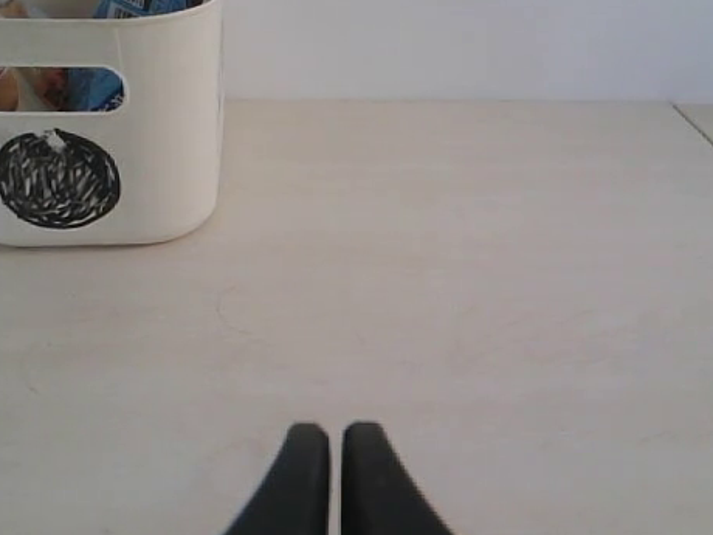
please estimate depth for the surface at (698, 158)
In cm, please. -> 60.9 centimetres
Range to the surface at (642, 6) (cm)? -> 64.0 centimetres
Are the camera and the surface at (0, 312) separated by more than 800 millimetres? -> no
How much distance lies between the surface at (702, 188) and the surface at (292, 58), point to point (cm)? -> 34.0 centimetres
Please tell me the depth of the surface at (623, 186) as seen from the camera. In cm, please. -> 56.8 centimetres
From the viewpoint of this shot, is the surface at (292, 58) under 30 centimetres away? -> no
